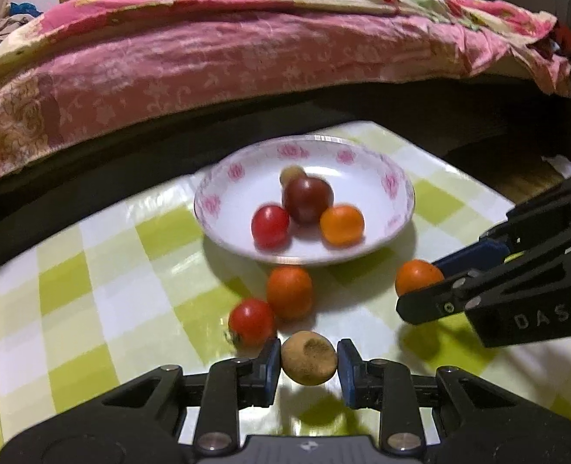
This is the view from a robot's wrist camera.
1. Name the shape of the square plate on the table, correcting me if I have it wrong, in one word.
Round
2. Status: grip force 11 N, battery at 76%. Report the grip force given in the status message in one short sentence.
The grip force is 11 N.
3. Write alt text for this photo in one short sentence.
Two black robot grippers hold small tomato-like items near a patterned plate on a checked tablecloth.
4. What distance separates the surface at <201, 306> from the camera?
0.219 m
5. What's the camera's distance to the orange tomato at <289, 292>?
0.195 m
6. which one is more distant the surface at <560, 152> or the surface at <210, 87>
the surface at <560, 152>
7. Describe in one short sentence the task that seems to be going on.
Robot grippers seem to be moving small tomatoes to or from a plate.
